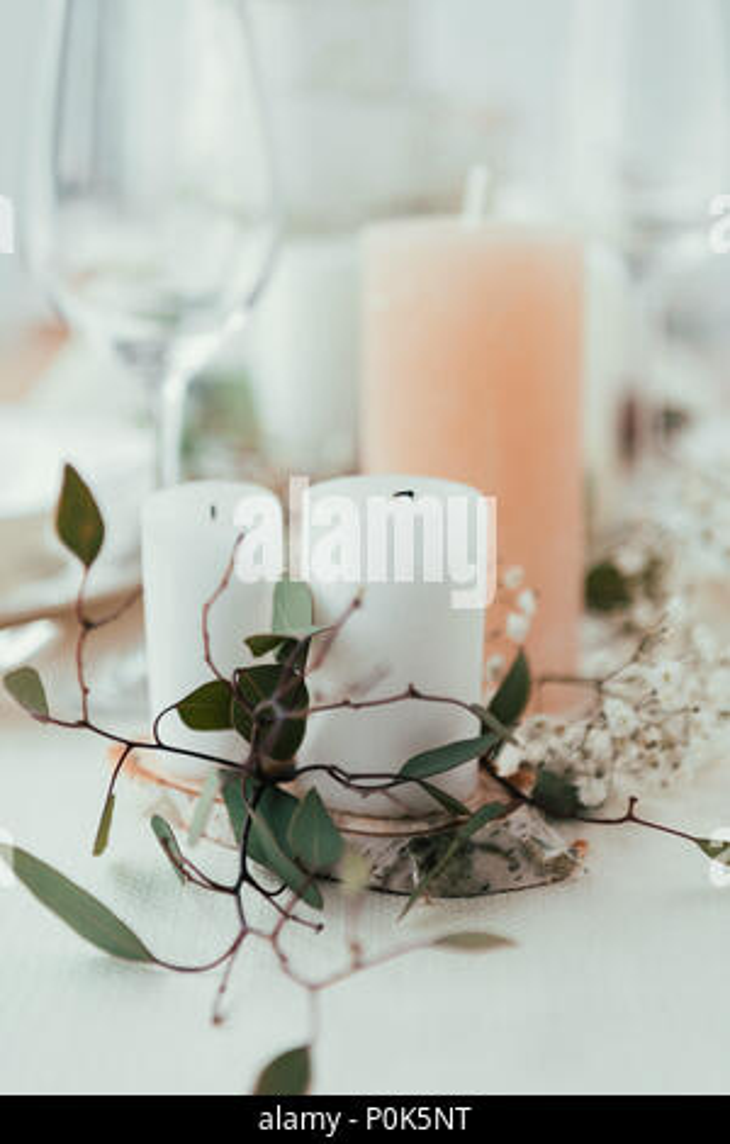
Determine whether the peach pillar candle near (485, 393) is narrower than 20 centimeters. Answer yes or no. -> Yes
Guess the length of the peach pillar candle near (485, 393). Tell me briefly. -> In real life, the peach pillar candle near (485, 393) is about 15.5 centimeters long.
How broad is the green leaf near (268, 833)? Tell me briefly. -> The estimated width of the green leaf near (268, 833) is 1.8 centimeters.
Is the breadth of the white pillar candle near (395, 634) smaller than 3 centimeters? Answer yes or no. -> No
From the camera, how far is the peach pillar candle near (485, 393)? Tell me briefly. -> The distance from the camera to the peach pillar candle near (485, 393) is 68.0 centimeters.
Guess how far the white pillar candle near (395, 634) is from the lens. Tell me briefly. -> From the lens, the white pillar candle near (395, 634) is about 56.8 centimeters away.
